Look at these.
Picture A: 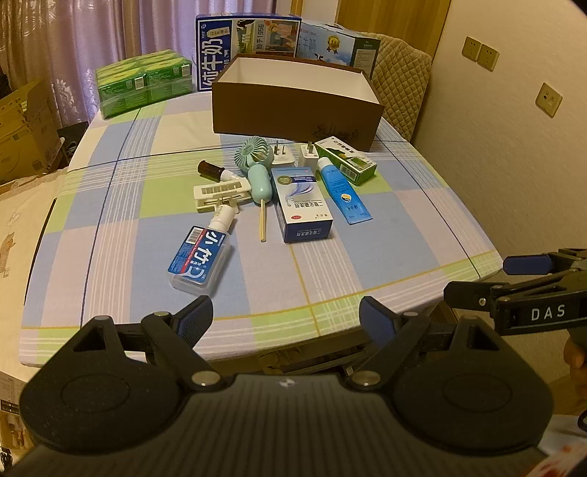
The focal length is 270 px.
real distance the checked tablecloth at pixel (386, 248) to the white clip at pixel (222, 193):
253 millimetres
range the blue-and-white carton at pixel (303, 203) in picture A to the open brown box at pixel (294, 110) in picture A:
233 millimetres
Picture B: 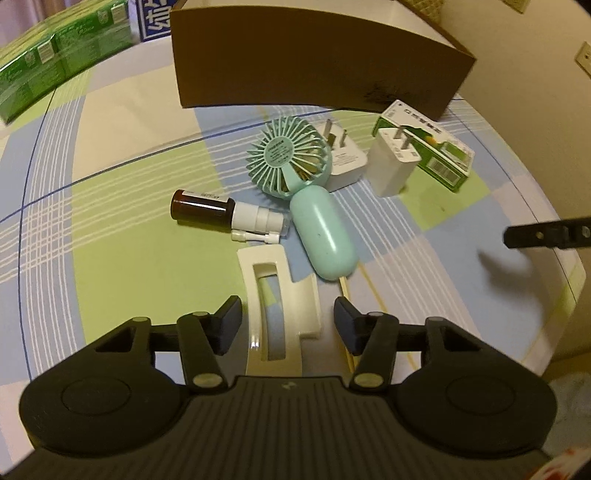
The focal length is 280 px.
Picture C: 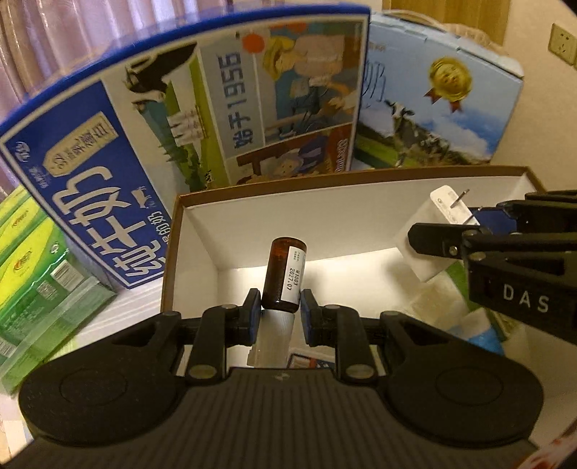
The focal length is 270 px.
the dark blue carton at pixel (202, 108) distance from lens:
158 millimetres
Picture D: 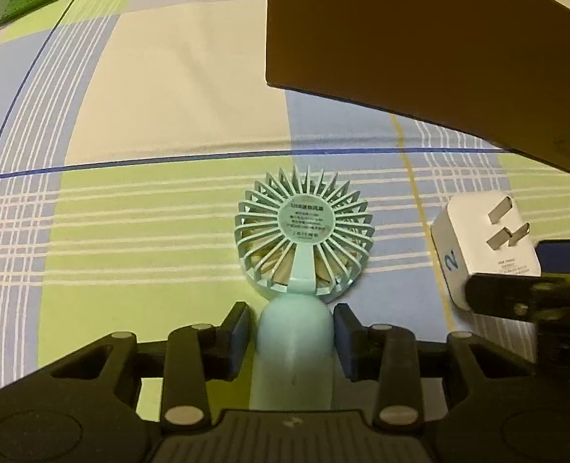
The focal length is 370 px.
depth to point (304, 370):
124 millimetres
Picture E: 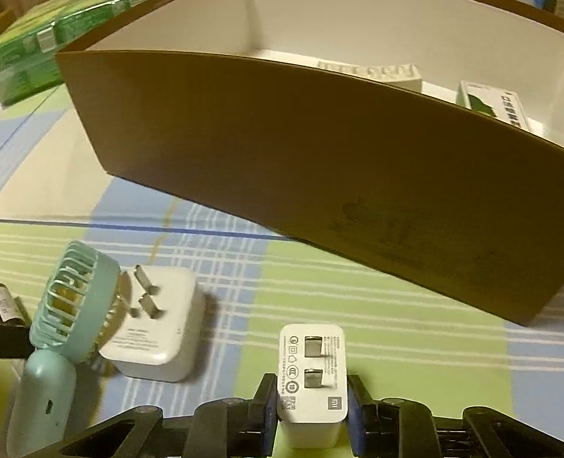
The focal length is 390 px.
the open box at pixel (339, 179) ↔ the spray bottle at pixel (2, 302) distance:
225 millimetres
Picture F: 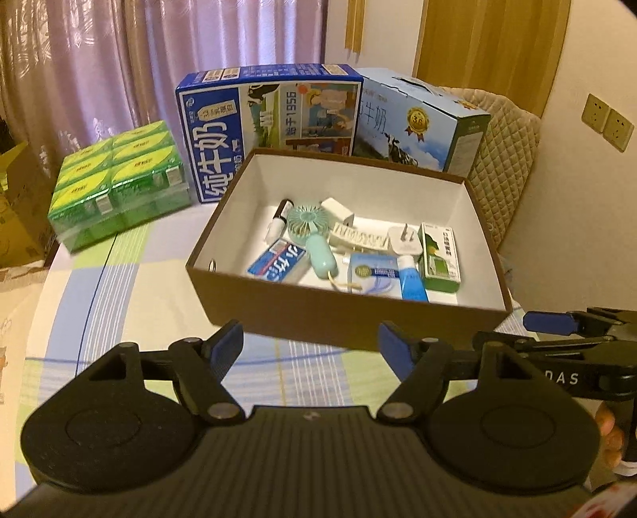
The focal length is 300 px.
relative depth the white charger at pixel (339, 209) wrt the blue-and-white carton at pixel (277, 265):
68 millimetres
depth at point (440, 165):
439 millimetres
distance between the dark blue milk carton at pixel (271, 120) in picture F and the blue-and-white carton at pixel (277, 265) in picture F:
222 millimetres
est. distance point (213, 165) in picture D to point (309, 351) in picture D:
123 millimetres
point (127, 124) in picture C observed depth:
141 millimetres
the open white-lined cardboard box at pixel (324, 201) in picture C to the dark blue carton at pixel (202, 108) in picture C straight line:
113 millimetres
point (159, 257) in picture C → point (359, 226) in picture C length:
194 millimetres
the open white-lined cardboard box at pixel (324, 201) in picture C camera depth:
205 millimetres
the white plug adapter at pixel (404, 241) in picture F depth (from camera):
437 millimetres
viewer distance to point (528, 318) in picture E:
187 millimetres
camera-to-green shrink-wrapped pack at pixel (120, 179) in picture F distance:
409 millimetres
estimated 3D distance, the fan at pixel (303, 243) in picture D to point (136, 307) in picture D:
90 millimetres
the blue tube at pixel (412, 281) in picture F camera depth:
394 millimetres
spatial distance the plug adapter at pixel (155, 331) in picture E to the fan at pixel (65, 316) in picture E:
48 millimetres
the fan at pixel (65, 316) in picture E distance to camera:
173 millimetres
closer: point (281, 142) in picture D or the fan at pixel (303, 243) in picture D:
the fan at pixel (303, 243) in picture D
